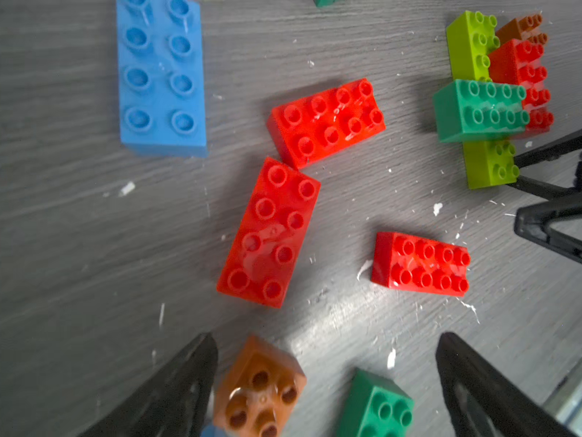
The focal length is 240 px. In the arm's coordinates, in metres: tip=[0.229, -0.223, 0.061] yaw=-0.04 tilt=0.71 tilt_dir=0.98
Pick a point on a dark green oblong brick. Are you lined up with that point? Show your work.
Dark green oblong brick: at (481, 109)
Going straight down, the gripper lands at: (288, 315)
Offset right in the image ~ 0.116 m
Offset up in the image ~ 0.119 m
Image right, in the arm's axes = (cos(yaw), sin(yaw)) = (cos(-0.04), sin(-0.04)) = (0.999, -0.040)
Image up, in the arm's axes = (-sin(yaw), cos(yaw)) = (0.040, 0.999)
Move = offset right * image right + offset up * image up = 0.116 * (0.999, -0.040) + 0.119 * (0.040, 0.999) = (0.121, 0.114) m
New position = tip + move = (0.229, -0.223) + (0.121, 0.114) = (0.350, -0.109) m
Length of the move = sqrt(0.121**2 + 0.114**2) = 0.166 m
Lined up (within 0.02 m)? 0.166 >= 0.02, so no
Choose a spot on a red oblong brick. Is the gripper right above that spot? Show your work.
Red oblong brick: at (525, 76)
Going straight down, the gripper lands at: (288, 315)
Offset right in the image ~ 0.165 m
Offset up in the image ~ 0.151 m
Image right, in the arm's axes = (cos(yaw), sin(yaw)) = (cos(-0.04), sin(-0.04)) = (0.999, -0.040)
Image up, in the arm's axes = (-sin(yaw), cos(yaw)) = (0.040, 0.999)
Move = offset right * image right + offset up * image up = 0.165 * (0.999, -0.040) + 0.151 * (0.040, 0.999) = (0.171, 0.144) m
New position = tip + move = (0.229, -0.223) + (0.171, 0.144) = (0.400, -0.079) m
Length of the move = sqrt(0.171**2 + 0.144**2) = 0.224 m
Lined up (within 0.02 m)? 0.224 >= 0.02, so no
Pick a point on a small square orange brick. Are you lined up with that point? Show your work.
Small square orange brick: at (520, 26)
Going straight down, the gripper lands at: (288, 315)
Offset right in the image ~ 0.201 m
Offset up in the image ~ 0.215 m
Image right, in the arm's axes = (cos(yaw), sin(yaw)) = (cos(-0.04), sin(-0.04)) = (0.999, -0.040)
Image up, in the arm's axes = (-sin(yaw), cos(yaw)) = (0.040, 0.999)
Move = offset right * image right + offset up * image up = 0.201 * (0.999, -0.040) + 0.215 * (0.040, 0.999) = (0.209, 0.207) m
New position = tip + move = (0.229, -0.223) + (0.209, 0.207) = (0.438, -0.016) m
Length of the move = sqrt(0.209**2 + 0.207**2) = 0.294 m
Lined up (within 0.02 m)? 0.294 >= 0.02, so no
